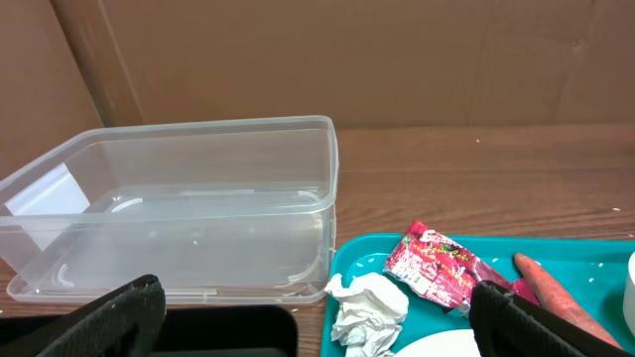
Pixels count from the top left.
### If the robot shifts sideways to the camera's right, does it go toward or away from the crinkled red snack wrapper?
toward

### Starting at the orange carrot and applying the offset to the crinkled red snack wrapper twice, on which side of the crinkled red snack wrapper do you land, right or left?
left

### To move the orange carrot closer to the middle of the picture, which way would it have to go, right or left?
left

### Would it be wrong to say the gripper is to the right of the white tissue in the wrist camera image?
yes

